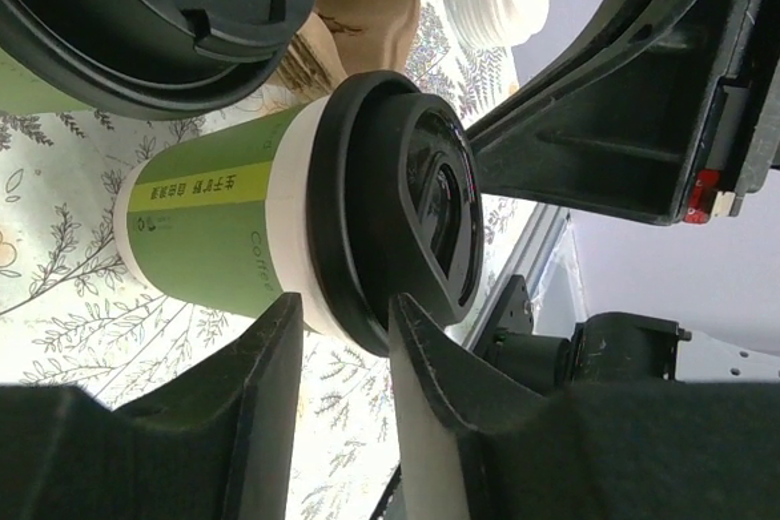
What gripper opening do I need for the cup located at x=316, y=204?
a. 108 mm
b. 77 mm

b

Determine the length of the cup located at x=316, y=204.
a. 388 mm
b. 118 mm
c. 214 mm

b

